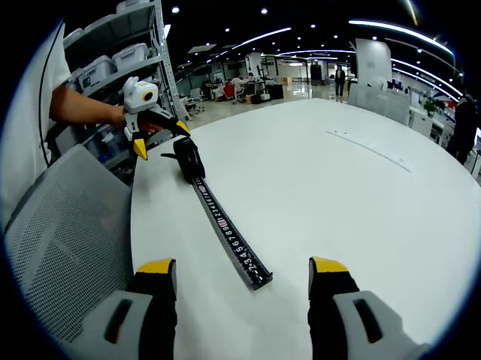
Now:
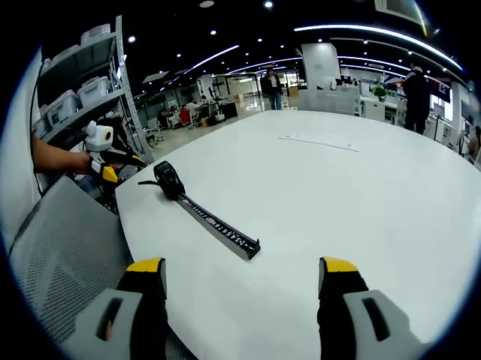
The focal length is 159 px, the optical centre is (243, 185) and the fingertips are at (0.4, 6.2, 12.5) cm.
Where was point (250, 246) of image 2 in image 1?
[261, 276]
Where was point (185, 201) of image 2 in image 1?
[201, 188]
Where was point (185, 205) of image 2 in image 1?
[199, 193]
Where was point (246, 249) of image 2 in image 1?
[254, 277]
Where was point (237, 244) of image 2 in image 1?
[245, 266]
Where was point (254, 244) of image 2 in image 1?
[266, 274]
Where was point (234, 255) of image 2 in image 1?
[238, 275]
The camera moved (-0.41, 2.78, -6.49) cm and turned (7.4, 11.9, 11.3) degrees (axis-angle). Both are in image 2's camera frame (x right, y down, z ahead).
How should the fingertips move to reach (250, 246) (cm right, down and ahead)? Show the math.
Same point in image 1: (261, 276)
Lens distortion: too large to triangulate
Depth ~ 20.5 cm
Right of the camera ~ 1.0 cm
Down from the camera ~ 8.4 cm
From the fingertips = (right, down, depth) - fingertips = (1.0, 8.4, 20.5) - (0.4, 6.2, 12.5) = (0.6, 2.2, 8.0) cm
If I closed now, would that point be between the fingertips? no
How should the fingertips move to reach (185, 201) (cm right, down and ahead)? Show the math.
Same point in image 1: (201, 188)
Lens distortion: small
Corrected for the turn = (201, 188) rotated by (-7.4, -11.9, -11.3) degrees = (166, 222)
Disparity in y = 222 - 201 = 21 px
Pixels from centre = 222 - 185 = 37 px
Depth = (focal length * move down - pixels from centre * move ahead) / disparity = (159 * 2.78 - 37 * (-6.49)) / 21 = (442.02 - (-240.13)) / 21 = 682.15 / 21 = 32.5 cm
Right of the camera ~ -12.5 cm
Down from the camera ~ 3.5 cm
From the fingertips = (right, down, depth) - fingertips = (-12.5, 3.5, 32.5) - (0.4, 6.2, 12.5) = (-12.9, -2.7, 20.0) cm
If I closed now, would that point be between the fingertips? no
